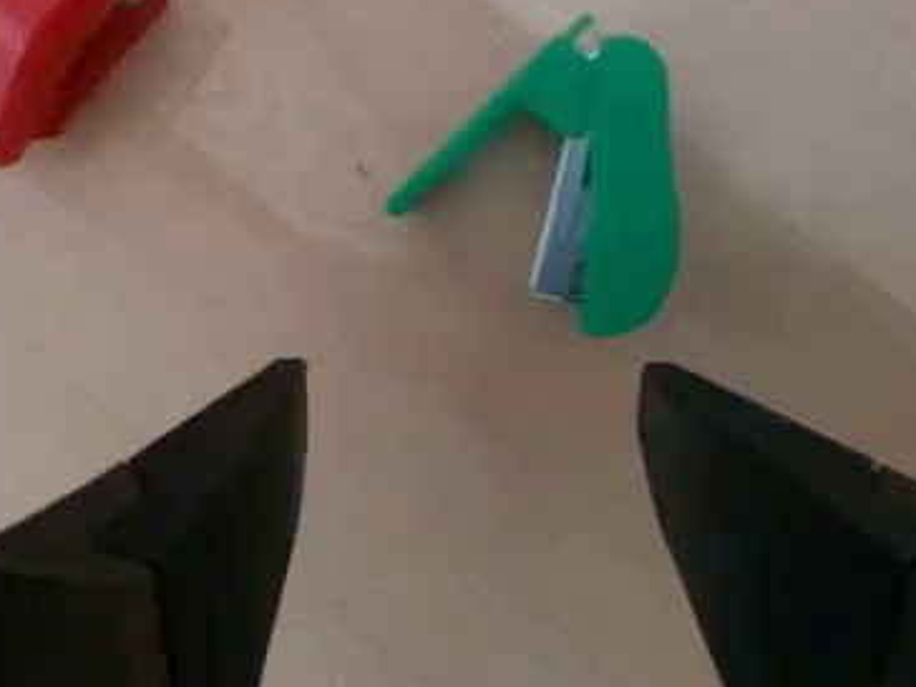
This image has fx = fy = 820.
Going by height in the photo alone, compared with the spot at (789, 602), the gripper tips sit higher.
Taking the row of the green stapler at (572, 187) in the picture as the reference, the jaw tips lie below it.
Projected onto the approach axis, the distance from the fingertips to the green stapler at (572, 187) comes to 11 mm.
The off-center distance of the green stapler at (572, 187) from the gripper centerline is 12 mm right.
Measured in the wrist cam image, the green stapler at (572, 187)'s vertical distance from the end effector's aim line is 26 mm up.
